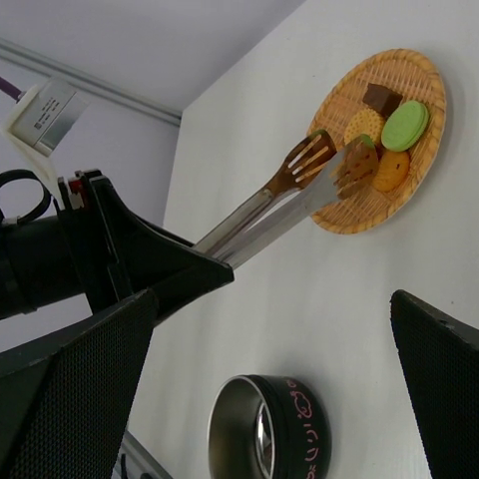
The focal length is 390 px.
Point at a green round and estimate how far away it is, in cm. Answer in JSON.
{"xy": [405, 125], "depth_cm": 32.6}
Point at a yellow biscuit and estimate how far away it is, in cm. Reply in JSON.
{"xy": [367, 122], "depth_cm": 37.1}
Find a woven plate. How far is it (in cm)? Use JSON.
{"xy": [403, 70], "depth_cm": 35.1}
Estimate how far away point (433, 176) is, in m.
0.323
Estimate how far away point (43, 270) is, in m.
0.230
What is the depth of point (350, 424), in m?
0.338
